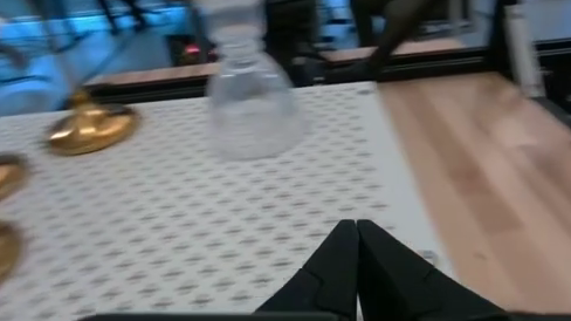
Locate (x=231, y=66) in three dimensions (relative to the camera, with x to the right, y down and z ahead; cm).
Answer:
(-3.5, -6.1, 25.2)

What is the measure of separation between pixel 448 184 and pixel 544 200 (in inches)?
4.09

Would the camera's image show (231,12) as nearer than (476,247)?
Yes

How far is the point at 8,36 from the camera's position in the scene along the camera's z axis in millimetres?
3525

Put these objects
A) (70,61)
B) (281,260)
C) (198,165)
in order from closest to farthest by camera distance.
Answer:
(281,260) → (198,165) → (70,61)

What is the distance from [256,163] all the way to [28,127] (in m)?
0.221

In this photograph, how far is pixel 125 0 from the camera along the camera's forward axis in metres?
3.906

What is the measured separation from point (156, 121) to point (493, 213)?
0.346 m

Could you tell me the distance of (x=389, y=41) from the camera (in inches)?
27.07

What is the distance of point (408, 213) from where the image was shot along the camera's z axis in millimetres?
189

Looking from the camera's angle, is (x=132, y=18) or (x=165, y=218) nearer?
(x=165, y=218)

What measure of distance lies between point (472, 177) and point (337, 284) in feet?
1.423

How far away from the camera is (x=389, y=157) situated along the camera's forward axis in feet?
0.775

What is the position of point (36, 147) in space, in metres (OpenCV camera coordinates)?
(-0.192, -0.010, 0.313)

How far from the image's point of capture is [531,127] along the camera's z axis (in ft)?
1.706

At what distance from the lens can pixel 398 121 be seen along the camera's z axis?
0.580m

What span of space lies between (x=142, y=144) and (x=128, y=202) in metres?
0.070

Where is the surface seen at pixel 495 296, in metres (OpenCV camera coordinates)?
(0.181, 0.118, 0.306)

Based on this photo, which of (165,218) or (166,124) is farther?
(166,124)

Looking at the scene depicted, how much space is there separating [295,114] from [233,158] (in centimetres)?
7.0

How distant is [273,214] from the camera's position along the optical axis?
0.674ft

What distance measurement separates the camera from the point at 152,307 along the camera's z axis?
0.545 ft

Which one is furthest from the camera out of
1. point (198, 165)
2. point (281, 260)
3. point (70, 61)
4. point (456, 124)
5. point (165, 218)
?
point (70, 61)
